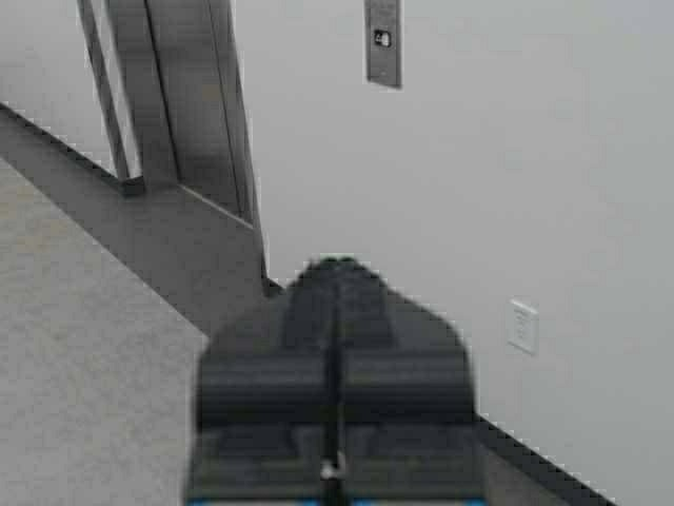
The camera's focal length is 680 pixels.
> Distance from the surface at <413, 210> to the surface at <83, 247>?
approx 170.1 centimeters
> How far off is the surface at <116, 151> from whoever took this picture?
Somewhere near 301.2 centimeters.
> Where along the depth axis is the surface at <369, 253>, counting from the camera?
Depth: 176.9 centimeters.
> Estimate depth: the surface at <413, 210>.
157.2 centimeters, roughly.
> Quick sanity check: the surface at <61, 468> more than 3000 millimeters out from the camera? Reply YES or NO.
NO
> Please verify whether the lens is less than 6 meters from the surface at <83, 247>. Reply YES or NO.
YES
